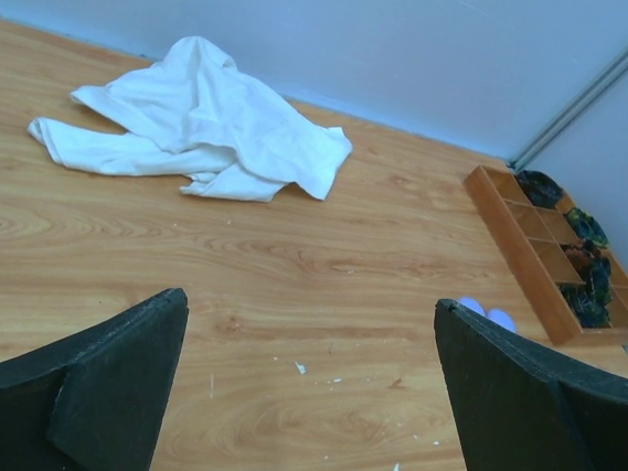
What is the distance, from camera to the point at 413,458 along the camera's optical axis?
424 millimetres

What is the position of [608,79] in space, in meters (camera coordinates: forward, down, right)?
(0.884, -0.316, 0.599)

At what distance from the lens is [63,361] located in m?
0.08

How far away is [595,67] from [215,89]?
2.559 feet

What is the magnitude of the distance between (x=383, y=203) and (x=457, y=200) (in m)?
0.19

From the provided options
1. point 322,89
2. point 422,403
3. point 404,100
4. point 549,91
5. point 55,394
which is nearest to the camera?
point 55,394

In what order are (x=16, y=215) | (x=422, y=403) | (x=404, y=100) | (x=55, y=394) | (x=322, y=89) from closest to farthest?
(x=55, y=394), (x=16, y=215), (x=422, y=403), (x=322, y=89), (x=404, y=100)

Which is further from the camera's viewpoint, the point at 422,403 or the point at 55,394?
the point at 422,403

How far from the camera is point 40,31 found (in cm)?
57.7

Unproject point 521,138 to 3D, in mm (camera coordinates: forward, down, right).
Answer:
(1006, -225, 481)

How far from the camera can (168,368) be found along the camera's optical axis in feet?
0.43

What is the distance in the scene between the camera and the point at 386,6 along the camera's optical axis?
2.248 ft

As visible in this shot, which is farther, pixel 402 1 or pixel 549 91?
pixel 549 91

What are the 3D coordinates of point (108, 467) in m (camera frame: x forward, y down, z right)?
(0.094, 0.052, -0.046)

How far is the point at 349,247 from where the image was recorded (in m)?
0.58

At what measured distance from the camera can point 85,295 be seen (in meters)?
0.38

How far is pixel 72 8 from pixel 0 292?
43.8 cm

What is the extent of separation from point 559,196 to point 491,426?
84.9cm

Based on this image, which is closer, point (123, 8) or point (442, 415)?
point (442, 415)

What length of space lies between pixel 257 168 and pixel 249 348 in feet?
0.74

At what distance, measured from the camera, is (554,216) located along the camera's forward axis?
836 mm

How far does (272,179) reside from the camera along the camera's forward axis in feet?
1.78

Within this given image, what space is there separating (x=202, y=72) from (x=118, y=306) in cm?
33.1
